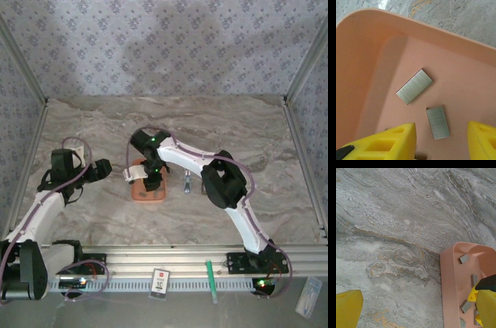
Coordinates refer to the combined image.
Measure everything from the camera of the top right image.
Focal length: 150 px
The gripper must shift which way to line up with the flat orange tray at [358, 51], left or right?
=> Left
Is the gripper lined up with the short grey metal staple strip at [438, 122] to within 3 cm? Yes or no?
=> Yes
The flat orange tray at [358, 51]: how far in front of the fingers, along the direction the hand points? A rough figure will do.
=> Approximately 2 cm
